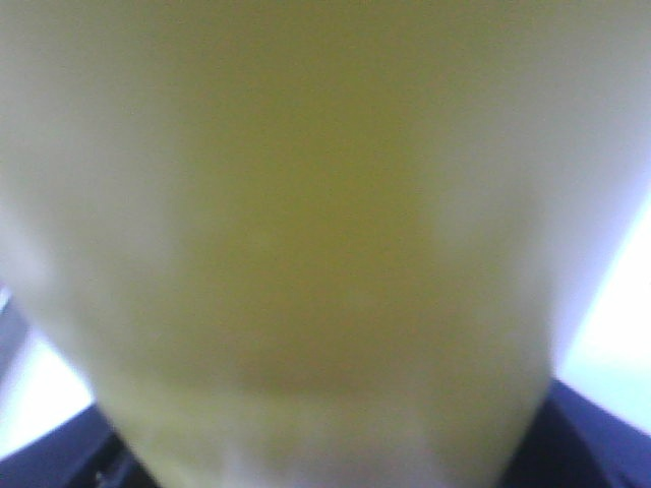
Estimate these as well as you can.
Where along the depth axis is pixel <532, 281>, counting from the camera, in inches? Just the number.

2.4

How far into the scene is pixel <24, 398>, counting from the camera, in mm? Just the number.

156

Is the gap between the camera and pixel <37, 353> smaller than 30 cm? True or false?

true

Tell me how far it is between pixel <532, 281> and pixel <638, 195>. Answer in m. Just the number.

0.061

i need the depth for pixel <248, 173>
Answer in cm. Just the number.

4.3

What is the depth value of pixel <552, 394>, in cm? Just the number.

6.3

